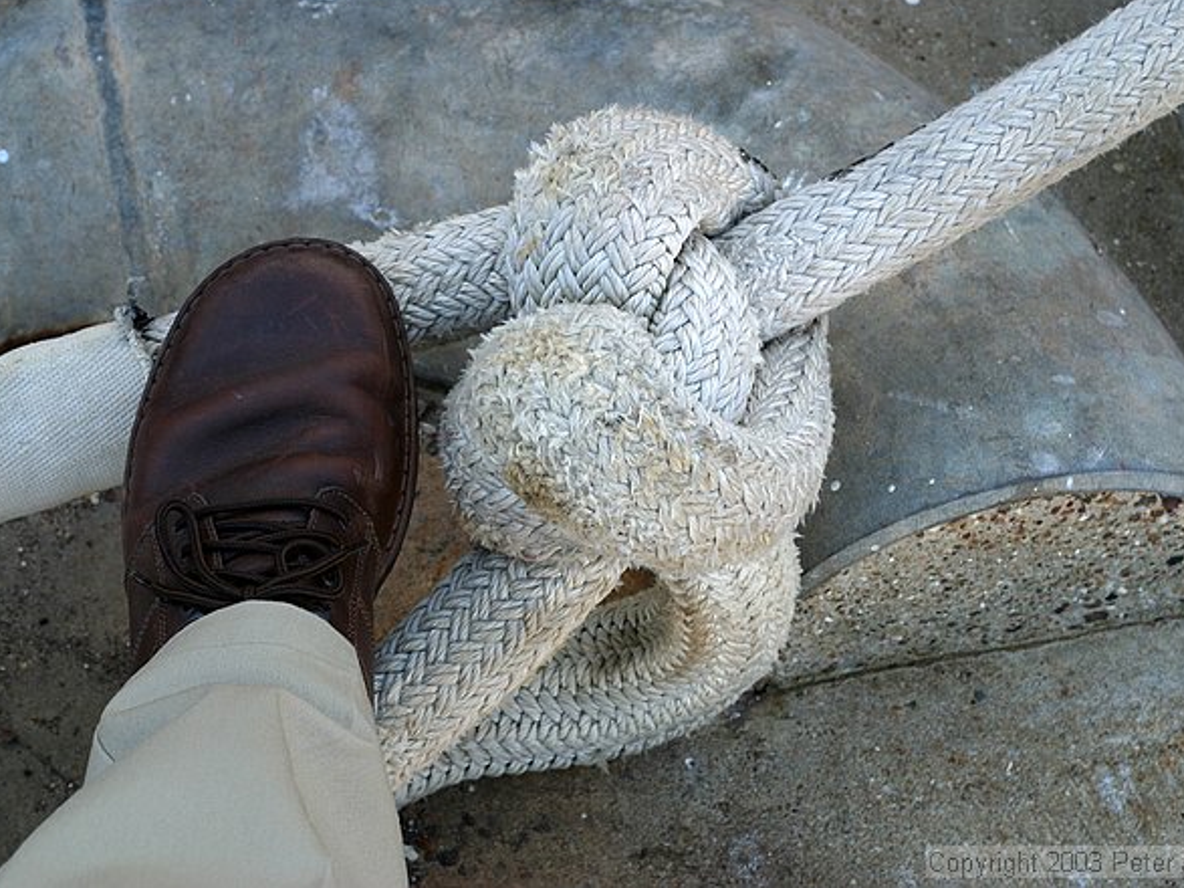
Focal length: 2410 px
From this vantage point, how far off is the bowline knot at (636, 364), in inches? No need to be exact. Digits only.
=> 34
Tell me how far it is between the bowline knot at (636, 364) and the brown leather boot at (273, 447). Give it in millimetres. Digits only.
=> 170
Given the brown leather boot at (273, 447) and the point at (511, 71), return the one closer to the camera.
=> brown leather boot at (273, 447)
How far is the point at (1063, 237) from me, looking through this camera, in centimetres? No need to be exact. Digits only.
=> 112
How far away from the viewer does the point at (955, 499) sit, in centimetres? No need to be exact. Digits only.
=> 103
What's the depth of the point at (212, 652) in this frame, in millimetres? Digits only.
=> 854
